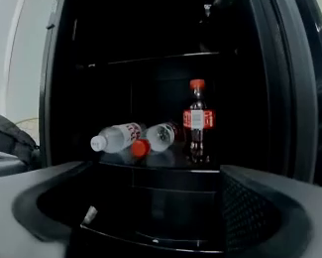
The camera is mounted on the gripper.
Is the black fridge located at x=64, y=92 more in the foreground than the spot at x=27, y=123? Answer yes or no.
yes

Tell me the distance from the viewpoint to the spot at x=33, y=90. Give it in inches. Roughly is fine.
Somewhere near 30 inches.

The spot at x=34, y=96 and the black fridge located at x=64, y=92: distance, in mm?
Close to 835 millimetres.

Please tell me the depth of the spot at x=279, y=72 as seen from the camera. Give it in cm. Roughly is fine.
About 13 centimetres from the camera.

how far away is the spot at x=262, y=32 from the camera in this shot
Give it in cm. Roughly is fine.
I'd estimate 13 centimetres.

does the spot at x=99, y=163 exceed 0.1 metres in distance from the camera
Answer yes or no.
yes

